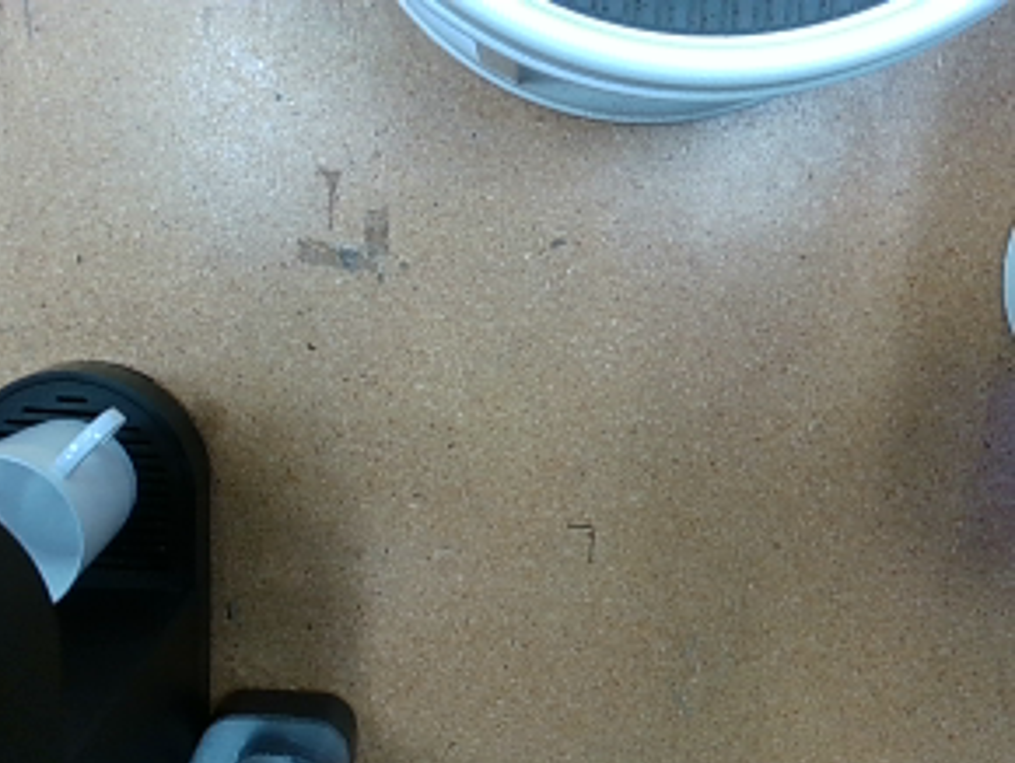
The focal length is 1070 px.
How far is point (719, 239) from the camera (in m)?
0.523
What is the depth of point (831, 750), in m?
0.581
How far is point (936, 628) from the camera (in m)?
0.565
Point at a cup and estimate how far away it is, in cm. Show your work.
Pixel: (57, 481)
Endpoints: (16, 434), (113, 534)
Size in pixels = √((113 - 16)² + (534 - 434)²) = 139 px
Actual size ≈ 6.2 cm
Distance from the camera = focal length × actual size / size in pixels = 1070 × 6.2 / 139 = 47.7 cm
